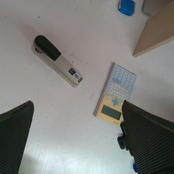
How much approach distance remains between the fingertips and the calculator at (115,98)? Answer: about 146 millimetres
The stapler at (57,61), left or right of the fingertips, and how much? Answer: left 47 millimetres
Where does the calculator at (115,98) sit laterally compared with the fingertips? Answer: right 102 millimetres
